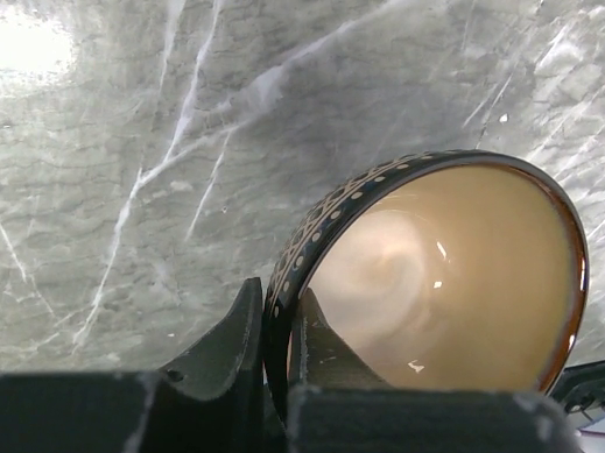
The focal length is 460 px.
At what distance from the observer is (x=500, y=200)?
0.524 feet

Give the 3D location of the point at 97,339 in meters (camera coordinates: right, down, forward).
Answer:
(-0.109, 0.060, 0.240)

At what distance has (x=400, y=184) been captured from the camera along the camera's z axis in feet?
0.407

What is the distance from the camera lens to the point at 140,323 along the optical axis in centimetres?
24.2

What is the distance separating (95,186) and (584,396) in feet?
1.719

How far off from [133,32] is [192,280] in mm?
121

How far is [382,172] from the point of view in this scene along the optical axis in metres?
0.131

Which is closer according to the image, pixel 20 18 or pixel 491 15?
pixel 20 18

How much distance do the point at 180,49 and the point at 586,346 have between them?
44.6 cm

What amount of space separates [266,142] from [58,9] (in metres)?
0.086

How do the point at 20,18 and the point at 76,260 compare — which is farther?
the point at 76,260

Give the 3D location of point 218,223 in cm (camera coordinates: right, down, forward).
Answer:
(-3.9, -0.2, 21.5)

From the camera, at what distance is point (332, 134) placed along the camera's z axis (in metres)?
0.203

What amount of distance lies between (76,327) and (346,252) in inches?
5.88

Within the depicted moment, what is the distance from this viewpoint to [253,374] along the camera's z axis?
0.259ft

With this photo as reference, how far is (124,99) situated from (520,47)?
0.168m

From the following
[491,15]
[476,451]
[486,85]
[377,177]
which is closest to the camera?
[476,451]

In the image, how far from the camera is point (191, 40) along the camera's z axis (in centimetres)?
16.2

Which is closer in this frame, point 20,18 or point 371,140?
point 20,18

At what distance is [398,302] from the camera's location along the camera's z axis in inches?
7.44

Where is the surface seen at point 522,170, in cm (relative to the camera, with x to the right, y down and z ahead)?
(6.7, -1.7, 13.8)

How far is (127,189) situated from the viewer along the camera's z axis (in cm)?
19.1

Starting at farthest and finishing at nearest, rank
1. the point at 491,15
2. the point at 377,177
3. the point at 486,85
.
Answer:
the point at 486,85 > the point at 491,15 > the point at 377,177
